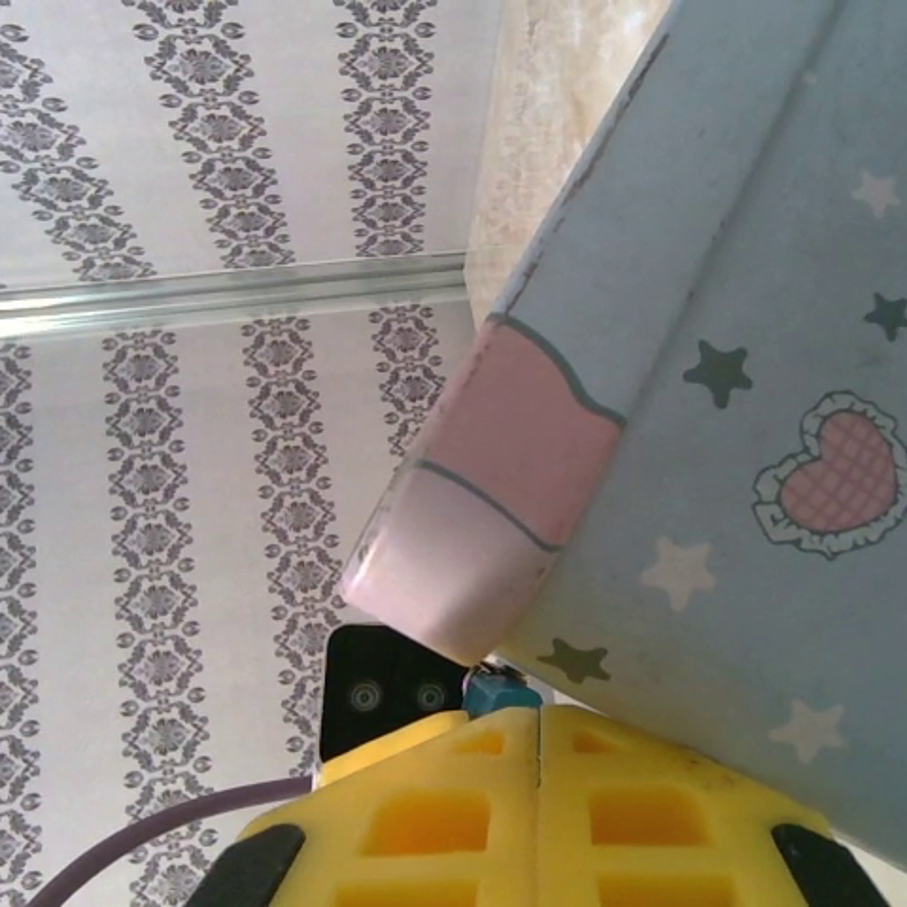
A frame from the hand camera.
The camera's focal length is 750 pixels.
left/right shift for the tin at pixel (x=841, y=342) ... right: 36mm
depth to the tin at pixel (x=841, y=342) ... 89mm
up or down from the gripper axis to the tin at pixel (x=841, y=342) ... up
